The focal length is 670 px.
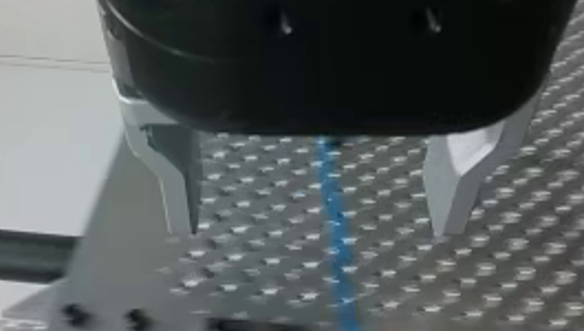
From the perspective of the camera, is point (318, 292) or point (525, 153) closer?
point (318, 292)

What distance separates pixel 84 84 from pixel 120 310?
4.488 ft

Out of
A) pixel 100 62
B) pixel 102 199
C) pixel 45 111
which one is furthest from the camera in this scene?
pixel 100 62

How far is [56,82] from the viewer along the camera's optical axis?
5.284 ft

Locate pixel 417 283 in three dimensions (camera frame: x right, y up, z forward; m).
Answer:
(0.064, -0.060, 0.345)

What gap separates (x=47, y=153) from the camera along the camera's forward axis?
1.42 meters

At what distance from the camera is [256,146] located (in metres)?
0.42

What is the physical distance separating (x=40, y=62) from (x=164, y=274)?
57.44 inches

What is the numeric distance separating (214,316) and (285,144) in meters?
0.14

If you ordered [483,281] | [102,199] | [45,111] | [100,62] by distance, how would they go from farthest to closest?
[100,62] → [45,111] → [102,199] → [483,281]

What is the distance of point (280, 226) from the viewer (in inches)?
14.59

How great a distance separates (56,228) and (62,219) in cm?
2.5

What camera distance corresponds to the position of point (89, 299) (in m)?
0.33

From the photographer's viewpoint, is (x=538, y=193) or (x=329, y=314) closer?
(x=329, y=314)

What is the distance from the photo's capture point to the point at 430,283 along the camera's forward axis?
34.6 centimetres

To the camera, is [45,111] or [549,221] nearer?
[549,221]

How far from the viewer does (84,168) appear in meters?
1.38

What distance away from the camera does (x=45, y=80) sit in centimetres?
161.5

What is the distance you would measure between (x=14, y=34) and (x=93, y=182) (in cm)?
50.2

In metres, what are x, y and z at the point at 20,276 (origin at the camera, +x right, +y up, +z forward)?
(-0.158, -0.065, 0.384)

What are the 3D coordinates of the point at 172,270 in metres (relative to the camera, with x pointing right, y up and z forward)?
(-0.061, -0.054, 0.343)

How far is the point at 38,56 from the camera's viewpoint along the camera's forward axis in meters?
1.64

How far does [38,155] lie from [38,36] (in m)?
0.35
